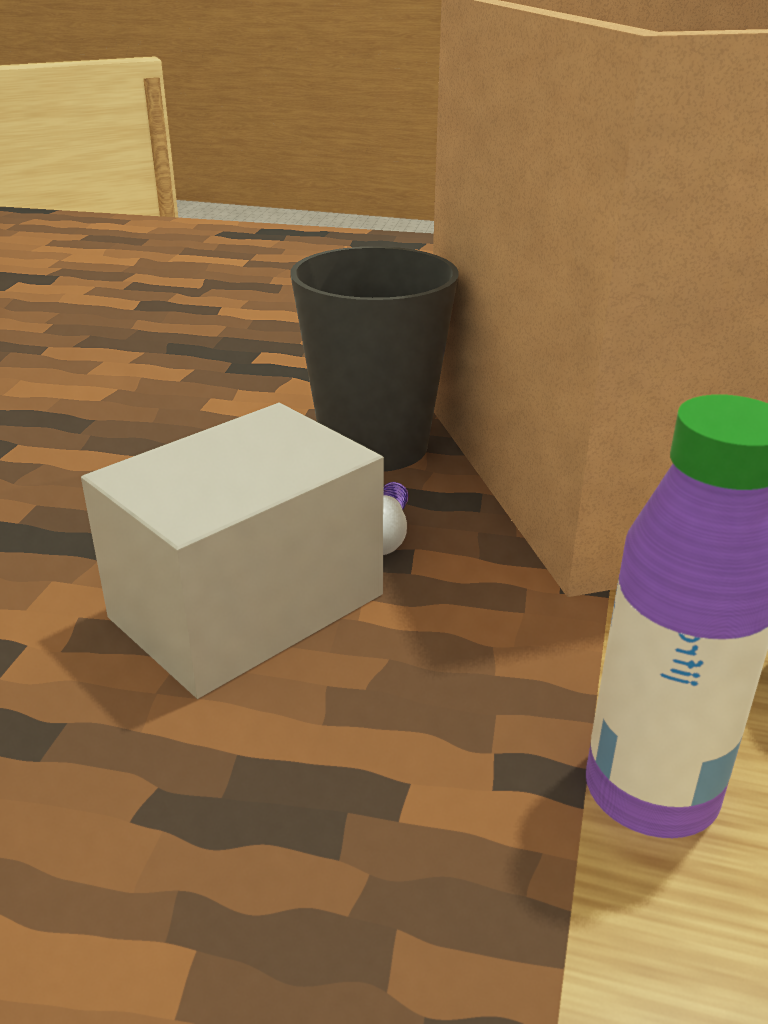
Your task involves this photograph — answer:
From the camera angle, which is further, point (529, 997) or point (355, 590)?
point (355, 590)

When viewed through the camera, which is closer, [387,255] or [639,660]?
[639,660]

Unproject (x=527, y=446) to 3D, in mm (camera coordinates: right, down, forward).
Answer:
(66, -30, 431)

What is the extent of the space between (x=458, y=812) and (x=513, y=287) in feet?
0.757

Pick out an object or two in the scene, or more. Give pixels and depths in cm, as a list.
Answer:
- bottle (687, 627): 26.0 cm

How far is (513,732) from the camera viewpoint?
343 mm

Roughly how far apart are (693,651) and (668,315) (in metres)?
0.143

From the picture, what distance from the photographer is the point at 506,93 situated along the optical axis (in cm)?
40.0

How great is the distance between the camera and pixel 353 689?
1.187 ft

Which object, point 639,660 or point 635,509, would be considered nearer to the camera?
point 639,660

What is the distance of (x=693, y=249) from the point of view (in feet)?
1.109

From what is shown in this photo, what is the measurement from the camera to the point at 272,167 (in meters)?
3.931

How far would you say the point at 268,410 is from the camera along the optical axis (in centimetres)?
40.8

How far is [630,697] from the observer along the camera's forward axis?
0.283 m

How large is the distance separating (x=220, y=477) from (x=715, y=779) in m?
0.203

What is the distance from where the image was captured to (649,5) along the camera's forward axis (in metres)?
0.475

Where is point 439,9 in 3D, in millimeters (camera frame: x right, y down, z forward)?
(204, -1844, 3451)

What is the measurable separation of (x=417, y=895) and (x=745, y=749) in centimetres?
13.3
